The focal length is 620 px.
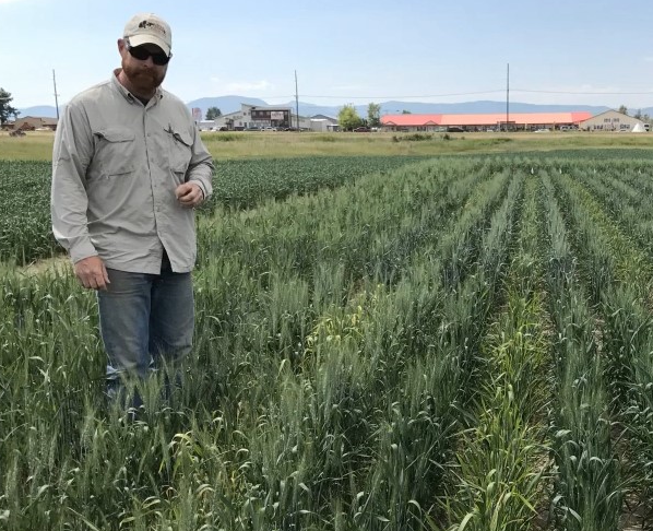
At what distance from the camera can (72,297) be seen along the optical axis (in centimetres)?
472

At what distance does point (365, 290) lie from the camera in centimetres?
605

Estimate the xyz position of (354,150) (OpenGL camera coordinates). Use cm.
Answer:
(244, 999, -5406)

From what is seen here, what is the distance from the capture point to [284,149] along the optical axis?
171ft

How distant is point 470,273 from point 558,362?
100 inches

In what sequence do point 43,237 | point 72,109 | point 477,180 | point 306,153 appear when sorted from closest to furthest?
point 72,109 < point 43,237 < point 477,180 < point 306,153

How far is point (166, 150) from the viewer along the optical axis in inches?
128

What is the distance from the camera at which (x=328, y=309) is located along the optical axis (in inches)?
200

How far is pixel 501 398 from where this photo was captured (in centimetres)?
364

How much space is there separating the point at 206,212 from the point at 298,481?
1165 centimetres

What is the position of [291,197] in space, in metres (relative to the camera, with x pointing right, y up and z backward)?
(-0.89, 1.72, -15.72)

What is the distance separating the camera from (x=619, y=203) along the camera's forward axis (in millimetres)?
12754

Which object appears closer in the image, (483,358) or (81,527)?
(81,527)

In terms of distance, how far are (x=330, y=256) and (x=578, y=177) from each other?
18.4 metres

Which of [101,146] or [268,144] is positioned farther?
[268,144]

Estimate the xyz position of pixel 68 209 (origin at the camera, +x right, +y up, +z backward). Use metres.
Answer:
(-1.20, 0.26, -2.95)

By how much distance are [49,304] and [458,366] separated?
3176 millimetres

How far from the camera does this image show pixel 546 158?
1385 inches

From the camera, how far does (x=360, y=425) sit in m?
3.16

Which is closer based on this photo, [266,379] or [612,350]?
[266,379]

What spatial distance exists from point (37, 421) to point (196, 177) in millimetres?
1420

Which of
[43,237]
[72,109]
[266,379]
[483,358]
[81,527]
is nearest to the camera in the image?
[81,527]

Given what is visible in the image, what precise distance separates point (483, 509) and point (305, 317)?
99.6 inches
